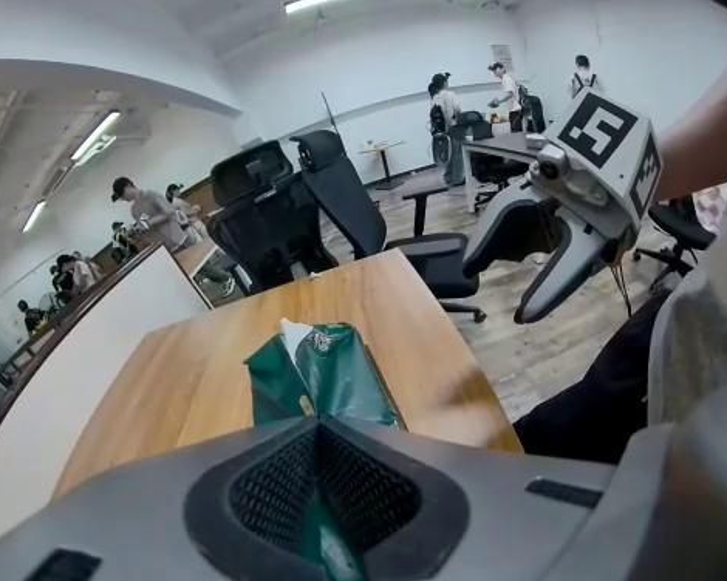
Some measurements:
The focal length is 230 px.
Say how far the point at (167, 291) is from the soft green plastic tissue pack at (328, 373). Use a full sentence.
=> The actual distance between the point at (167, 291) and the soft green plastic tissue pack at (328, 373) is close to 1188 mm.
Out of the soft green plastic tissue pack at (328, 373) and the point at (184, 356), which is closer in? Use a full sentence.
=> Between the soft green plastic tissue pack at (328, 373) and the point at (184, 356), the lens is nearest to the soft green plastic tissue pack at (328, 373).
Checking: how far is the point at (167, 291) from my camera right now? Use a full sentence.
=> Measured from the camera, the point at (167, 291) is 885 mm away.
